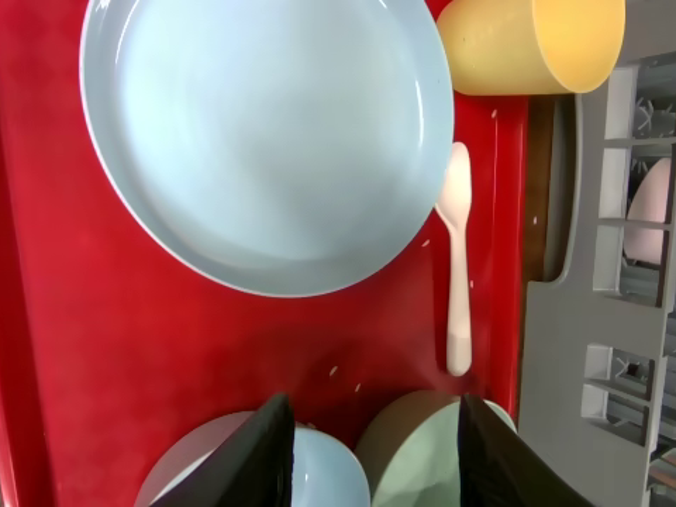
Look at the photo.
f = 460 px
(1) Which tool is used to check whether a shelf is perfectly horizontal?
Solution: A spirit level
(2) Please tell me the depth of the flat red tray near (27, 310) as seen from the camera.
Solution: 19.9 centimetres
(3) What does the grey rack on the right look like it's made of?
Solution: Probably plastic
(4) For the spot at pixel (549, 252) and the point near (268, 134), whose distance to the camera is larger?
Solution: The spot at pixel (549, 252)
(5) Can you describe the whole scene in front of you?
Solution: A red tray holds a large pale blue round dish, a pale spoon-like utensil and some cups, one of them yellow. A grey rack with open slots stands to the right of the tray. The dark fingers of my gripper reach in from the bottom, near the cups.
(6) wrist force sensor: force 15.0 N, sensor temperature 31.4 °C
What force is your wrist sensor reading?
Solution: My wrist sensor is reading a force of 15.0 N.
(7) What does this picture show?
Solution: It shows pastel-coloured tableware on a red tray next to a grey rack, with dark gripper fingers at the bottom.
